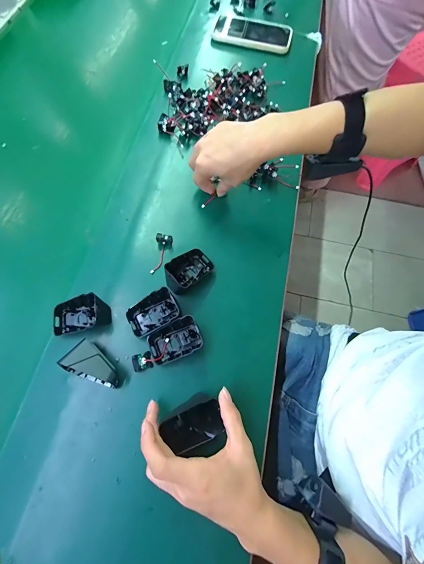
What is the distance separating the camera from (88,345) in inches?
12.48

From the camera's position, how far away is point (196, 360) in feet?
1.18

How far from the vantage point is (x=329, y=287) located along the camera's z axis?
1.17 metres

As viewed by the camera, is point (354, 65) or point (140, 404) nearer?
point (140, 404)

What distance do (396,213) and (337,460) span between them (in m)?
1.32

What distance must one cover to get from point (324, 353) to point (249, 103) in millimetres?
474

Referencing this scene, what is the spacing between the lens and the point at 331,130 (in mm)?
297

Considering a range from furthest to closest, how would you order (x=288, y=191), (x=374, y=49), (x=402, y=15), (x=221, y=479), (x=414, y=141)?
(x=374, y=49)
(x=402, y=15)
(x=288, y=191)
(x=414, y=141)
(x=221, y=479)

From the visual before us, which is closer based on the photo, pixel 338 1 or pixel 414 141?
pixel 414 141

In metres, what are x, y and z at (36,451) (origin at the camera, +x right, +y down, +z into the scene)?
(-0.206, 0.198, 0.310)

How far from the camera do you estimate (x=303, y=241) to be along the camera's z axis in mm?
1264

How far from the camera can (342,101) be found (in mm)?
299

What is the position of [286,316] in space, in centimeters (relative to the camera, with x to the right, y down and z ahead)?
(13.3, 6.1, 48.4)

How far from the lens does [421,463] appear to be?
0.26m

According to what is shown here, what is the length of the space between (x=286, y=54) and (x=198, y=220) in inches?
18.34

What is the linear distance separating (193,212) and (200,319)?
174mm

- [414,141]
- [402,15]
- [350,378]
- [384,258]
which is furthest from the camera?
[384,258]

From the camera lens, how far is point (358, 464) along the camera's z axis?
352mm

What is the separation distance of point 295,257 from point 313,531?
1.02m

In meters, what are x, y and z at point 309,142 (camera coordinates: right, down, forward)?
(0.114, -0.166, 0.311)

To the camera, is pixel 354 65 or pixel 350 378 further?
pixel 354 65

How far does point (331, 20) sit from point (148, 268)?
0.92 meters

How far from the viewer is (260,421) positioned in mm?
344
